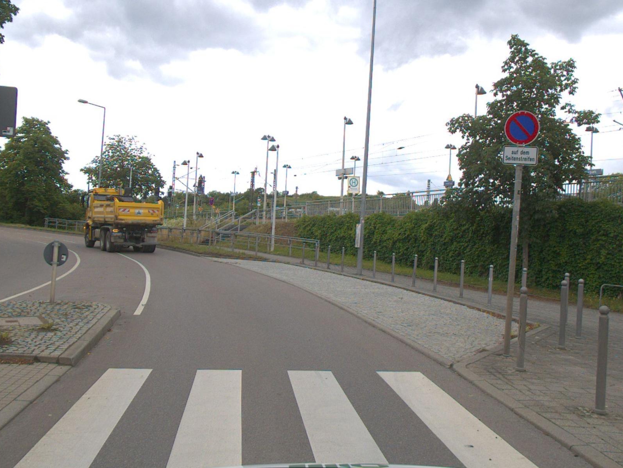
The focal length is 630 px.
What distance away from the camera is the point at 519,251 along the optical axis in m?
26.6

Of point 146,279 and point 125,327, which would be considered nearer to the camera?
point 125,327

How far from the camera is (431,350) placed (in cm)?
818

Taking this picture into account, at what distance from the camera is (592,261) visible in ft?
79.1

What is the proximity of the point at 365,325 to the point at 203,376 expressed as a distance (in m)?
4.36

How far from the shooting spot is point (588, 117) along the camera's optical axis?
23.4 m

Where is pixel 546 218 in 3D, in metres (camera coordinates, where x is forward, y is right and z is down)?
(23.26, 8.68, -0.53)

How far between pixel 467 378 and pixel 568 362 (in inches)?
72.7

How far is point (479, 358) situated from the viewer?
25.0ft

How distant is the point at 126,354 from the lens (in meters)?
7.88

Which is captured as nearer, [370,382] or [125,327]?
[370,382]

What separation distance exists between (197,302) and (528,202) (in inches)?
586

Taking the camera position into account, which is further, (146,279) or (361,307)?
(146,279)

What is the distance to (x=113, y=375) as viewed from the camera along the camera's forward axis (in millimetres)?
6694

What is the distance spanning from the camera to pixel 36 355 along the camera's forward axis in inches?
278

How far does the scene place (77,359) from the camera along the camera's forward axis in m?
7.15

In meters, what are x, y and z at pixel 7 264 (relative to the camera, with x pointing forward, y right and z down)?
(23.41, -11.36, 1.09)

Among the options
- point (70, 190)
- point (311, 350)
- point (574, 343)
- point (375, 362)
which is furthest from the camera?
point (70, 190)

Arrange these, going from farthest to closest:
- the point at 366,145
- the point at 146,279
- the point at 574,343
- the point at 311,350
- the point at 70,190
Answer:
the point at 70,190
the point at 366,145
the point at 146,279
the point at 574,343
the point at 311,350

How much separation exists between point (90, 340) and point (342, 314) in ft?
16.9

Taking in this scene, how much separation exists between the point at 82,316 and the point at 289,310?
4.01 m

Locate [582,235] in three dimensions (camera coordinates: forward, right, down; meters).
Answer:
(24.43, 10.50, 0.05)

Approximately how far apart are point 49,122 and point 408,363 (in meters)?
70.5
